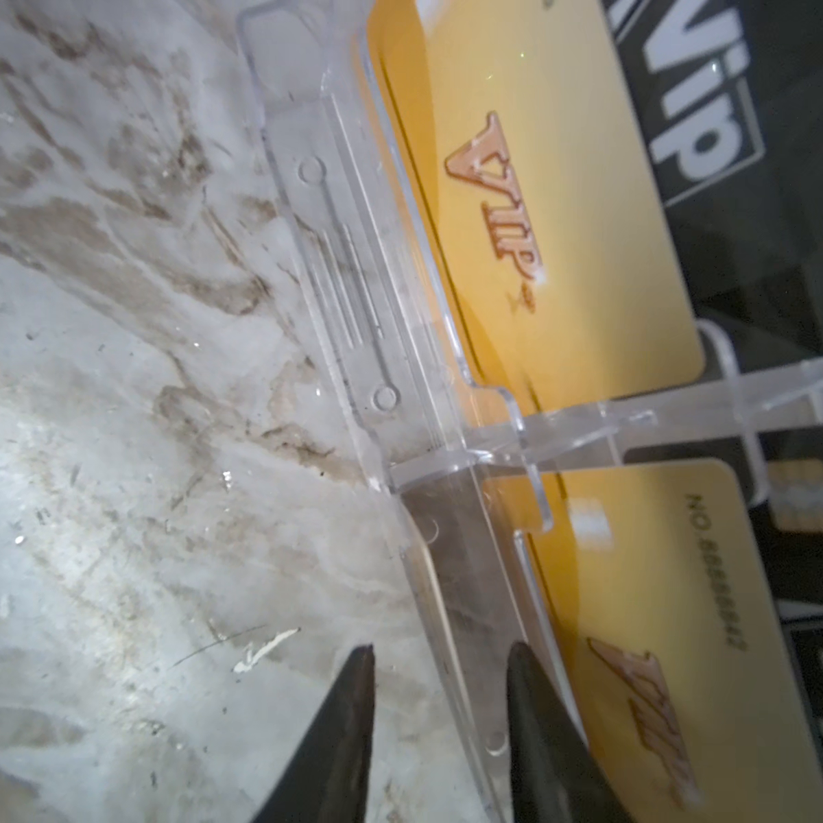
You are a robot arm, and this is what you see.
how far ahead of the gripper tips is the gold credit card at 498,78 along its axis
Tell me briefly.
Estimated 3.6 cm.
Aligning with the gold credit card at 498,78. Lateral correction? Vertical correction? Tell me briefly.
0.9 cm right and 10.0 cm up, roughly.
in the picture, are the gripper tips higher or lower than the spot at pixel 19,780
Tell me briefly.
The gripper tips are higher in the picture.
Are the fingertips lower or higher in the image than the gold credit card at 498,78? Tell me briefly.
The fingertips are lower in the image.
